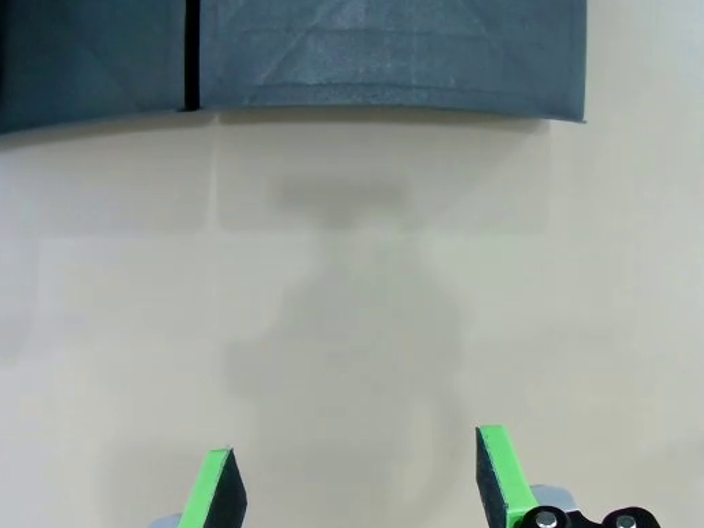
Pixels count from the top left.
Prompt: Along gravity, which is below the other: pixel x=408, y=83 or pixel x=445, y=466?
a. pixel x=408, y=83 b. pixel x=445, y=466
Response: b

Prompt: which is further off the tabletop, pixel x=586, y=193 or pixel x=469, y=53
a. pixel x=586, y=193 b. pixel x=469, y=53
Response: b

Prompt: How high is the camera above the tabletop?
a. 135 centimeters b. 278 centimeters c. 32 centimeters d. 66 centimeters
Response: c

